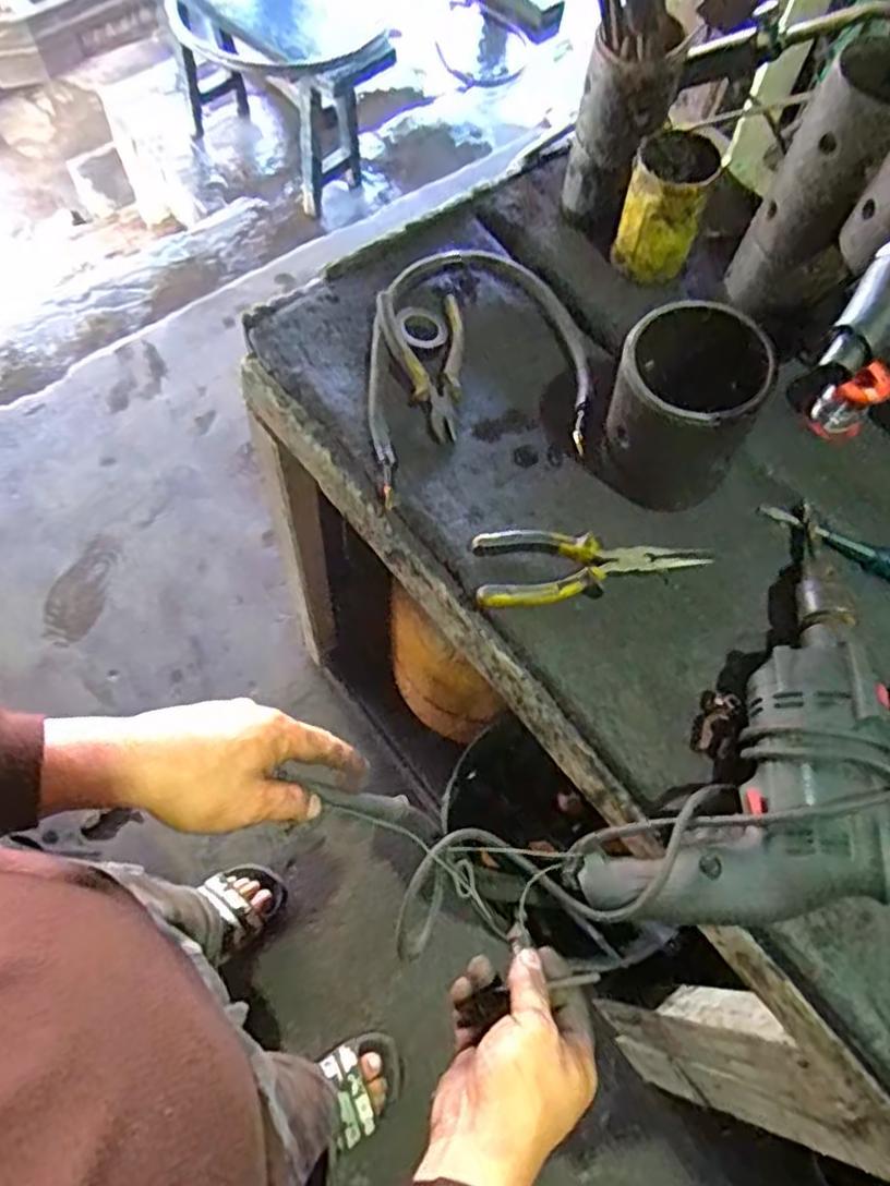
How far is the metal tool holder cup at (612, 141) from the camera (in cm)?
70.4
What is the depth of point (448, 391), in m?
0.679
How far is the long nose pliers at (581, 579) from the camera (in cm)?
61.4
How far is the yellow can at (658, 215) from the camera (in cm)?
71.3
